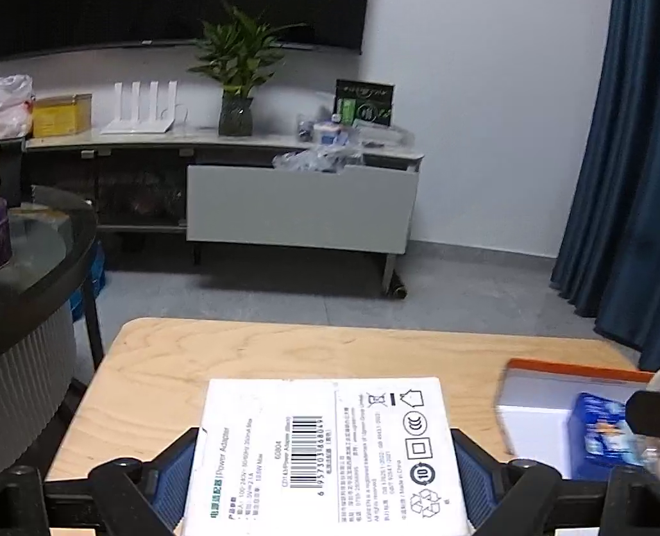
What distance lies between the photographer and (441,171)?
1.770m

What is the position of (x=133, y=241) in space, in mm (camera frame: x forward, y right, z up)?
(1618, -700, 109)

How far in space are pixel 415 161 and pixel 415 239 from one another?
0.536 metres

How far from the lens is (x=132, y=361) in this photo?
41.8 cm

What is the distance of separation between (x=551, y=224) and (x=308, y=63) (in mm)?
1165

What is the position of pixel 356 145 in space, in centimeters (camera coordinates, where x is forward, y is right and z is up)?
(139.5, 8.0, 36.5)

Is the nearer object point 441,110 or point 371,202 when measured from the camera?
point 371,202

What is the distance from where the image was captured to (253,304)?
1.378m

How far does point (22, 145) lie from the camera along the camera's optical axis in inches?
24.52

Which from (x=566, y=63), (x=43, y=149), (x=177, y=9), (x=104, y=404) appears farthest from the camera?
(x=566, y=63)

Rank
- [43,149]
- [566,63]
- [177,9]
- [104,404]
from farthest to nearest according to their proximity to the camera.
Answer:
[566,63] > [177,9] > [43,149] > [104,404]

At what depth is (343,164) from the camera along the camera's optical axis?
1.314 m

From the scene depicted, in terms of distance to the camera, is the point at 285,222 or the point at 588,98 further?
the point at 588,98

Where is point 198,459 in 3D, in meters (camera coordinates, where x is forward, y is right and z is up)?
(0.131, -0.040, -0.056)

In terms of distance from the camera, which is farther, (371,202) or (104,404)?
(371,202)

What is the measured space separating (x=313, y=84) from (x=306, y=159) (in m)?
0.482

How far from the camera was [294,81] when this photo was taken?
1.602 m

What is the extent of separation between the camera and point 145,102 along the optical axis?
1.515 meters

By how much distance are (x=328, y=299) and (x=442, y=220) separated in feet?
2.177

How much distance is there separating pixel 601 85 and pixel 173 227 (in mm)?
1593

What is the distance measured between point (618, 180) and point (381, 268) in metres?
0.918

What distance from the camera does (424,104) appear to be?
1658 millimetres

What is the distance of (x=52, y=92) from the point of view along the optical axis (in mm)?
1487
